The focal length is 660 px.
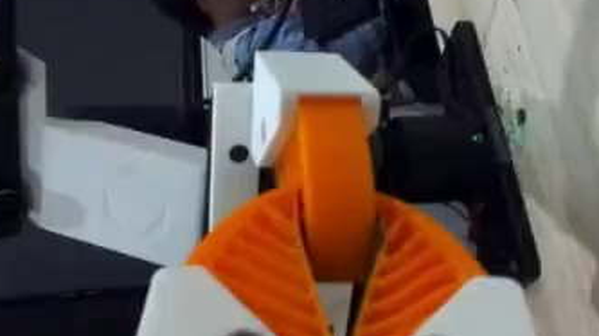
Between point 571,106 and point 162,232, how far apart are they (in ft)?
0.717

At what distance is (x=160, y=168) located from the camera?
0.969 feet

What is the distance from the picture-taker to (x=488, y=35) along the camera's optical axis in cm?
43.6

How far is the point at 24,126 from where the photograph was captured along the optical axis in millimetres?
306

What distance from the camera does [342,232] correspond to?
15.7 centimetres

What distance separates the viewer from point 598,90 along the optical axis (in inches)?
12.52

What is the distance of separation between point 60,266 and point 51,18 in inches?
17.77

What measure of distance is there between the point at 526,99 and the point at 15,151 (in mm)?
282

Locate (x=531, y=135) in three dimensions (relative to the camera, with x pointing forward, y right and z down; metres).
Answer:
(0.387, 0.138, -0.019)

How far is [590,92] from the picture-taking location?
325 mm

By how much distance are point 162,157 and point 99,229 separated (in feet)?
0.153

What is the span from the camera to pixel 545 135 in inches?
14.58

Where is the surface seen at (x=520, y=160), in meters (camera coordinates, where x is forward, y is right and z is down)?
(0.402, 0.137, -0.004)

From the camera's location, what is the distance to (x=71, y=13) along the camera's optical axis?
1221mm

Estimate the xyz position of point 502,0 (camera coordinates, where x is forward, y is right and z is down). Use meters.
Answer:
(0.409, 0.128, -0.105)

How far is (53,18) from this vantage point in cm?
121.2
